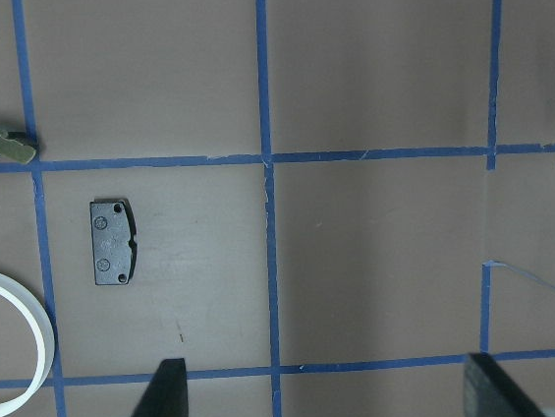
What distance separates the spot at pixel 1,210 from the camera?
48.2 cm.
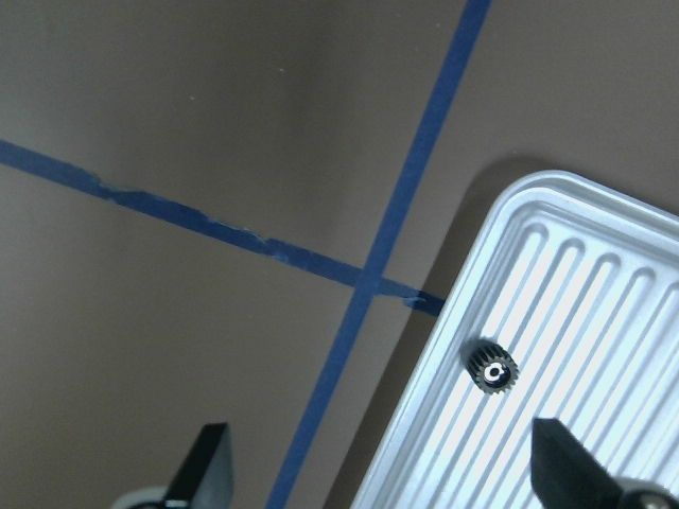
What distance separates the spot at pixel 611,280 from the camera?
23.4 cm.
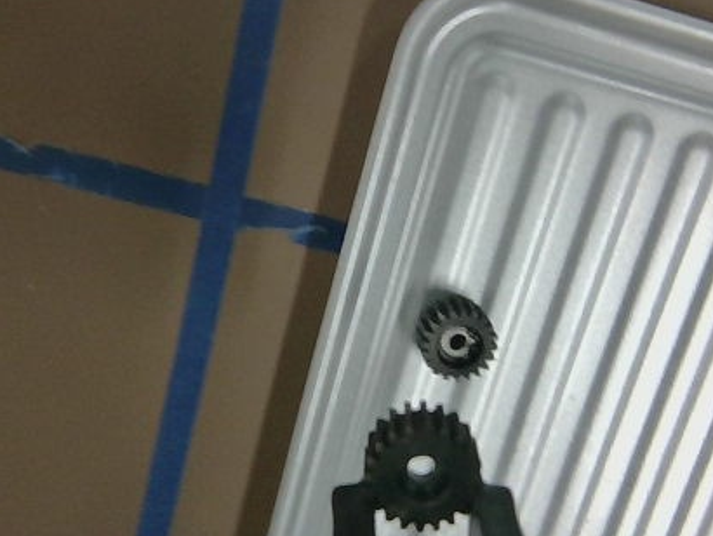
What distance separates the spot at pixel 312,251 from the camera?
22.4 cm.
